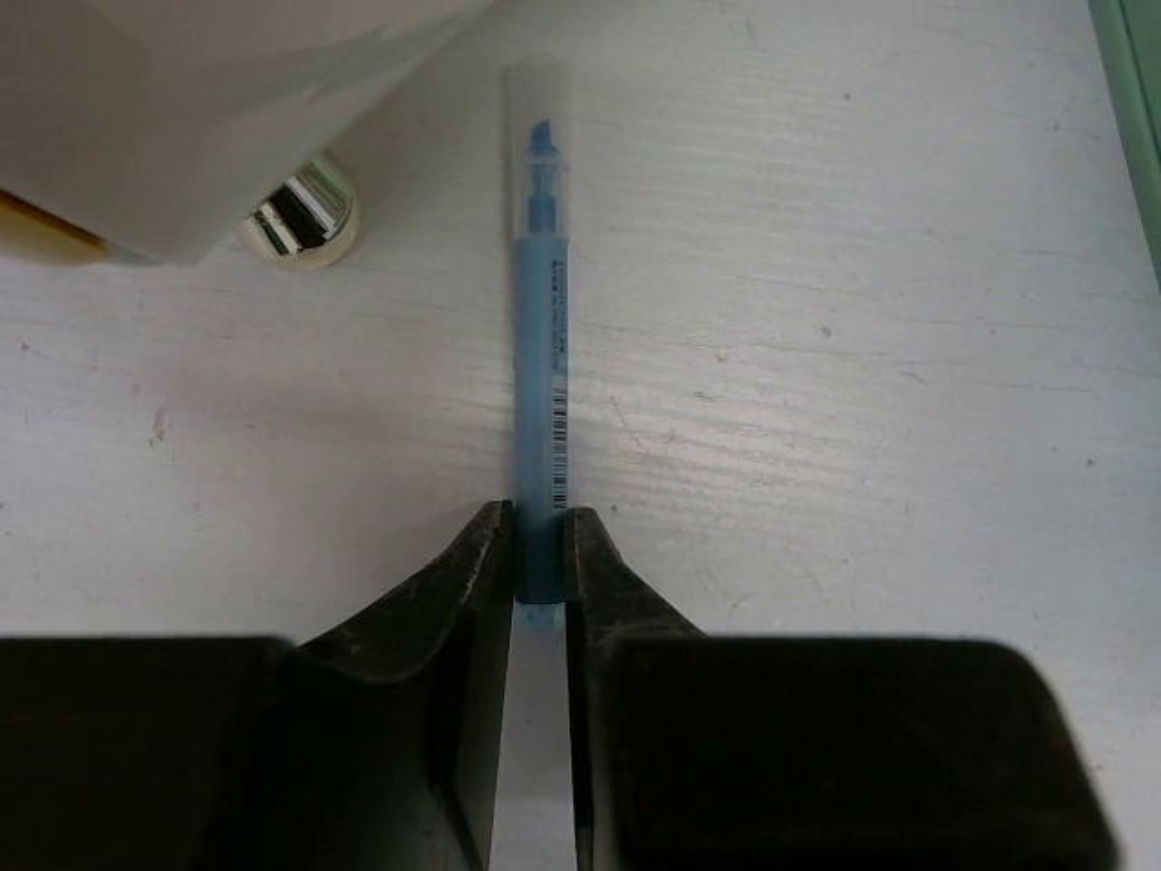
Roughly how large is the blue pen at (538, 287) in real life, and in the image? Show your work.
Actual size ≈ 12.5 cm
Endpoints: (538, 57), (538, 625)
Size in the image = 625 - 57 = 568 px
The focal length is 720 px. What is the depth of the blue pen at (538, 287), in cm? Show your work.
Distance from the camera = focal length · actual size / size in the image = 720 · 12.5 / 568 = 15.8 cm
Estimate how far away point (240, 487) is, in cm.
15.0
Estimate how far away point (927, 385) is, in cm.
15.8
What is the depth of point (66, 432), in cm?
14.9
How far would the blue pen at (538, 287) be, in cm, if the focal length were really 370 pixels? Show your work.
Distance from the camera = focal length · actual size / size in the image = 370 · 12.5 / 568 = 8.1 cm
